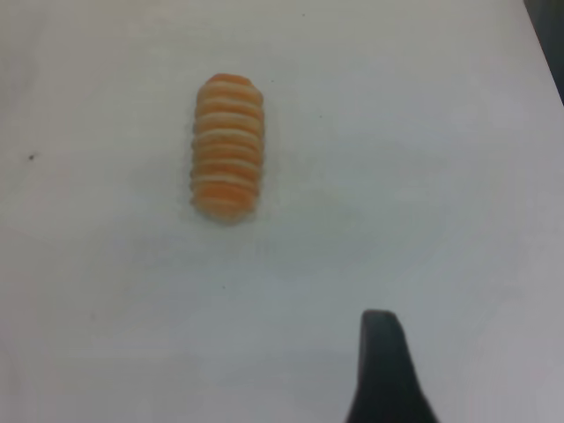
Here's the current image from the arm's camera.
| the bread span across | 0.062 metres. |
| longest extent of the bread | 0.135 metres. |
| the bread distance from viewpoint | 0.453 metres. |
